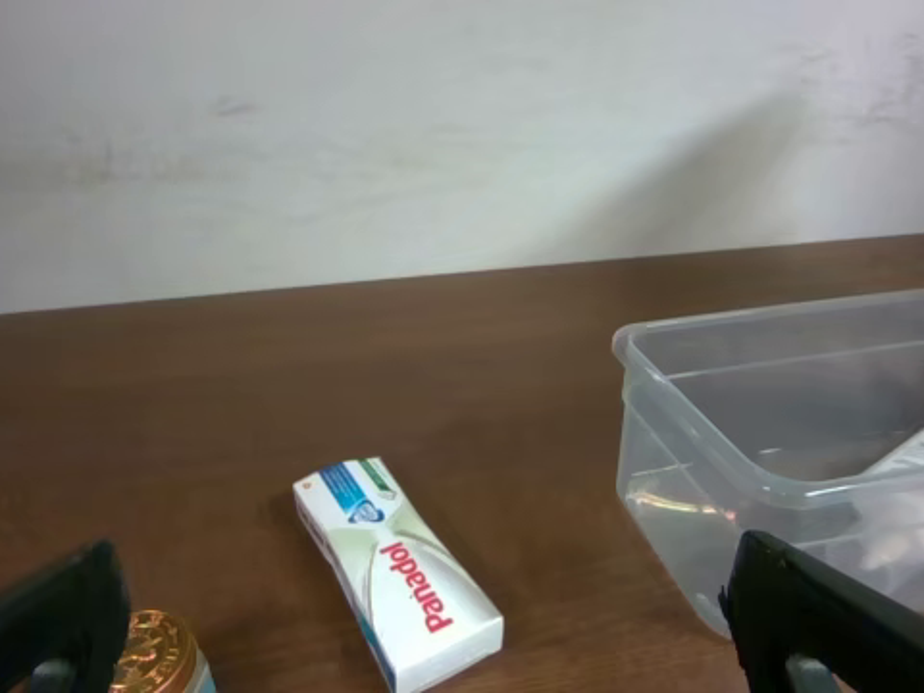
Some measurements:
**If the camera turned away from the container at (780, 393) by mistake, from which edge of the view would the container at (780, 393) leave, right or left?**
Right

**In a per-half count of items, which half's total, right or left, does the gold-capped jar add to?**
Left

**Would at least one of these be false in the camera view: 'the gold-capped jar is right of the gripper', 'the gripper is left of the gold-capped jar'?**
Yes

